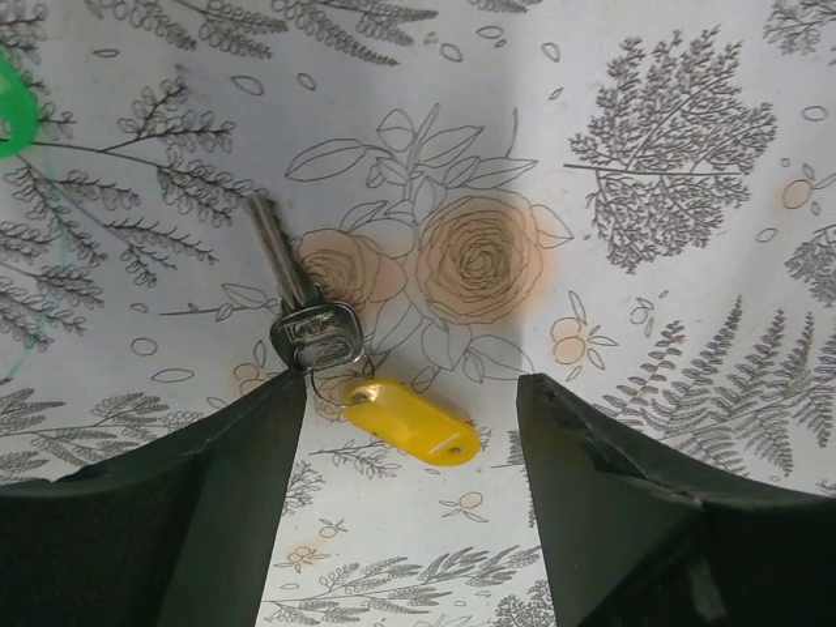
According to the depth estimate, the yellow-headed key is sixteen centimetres from the camera.
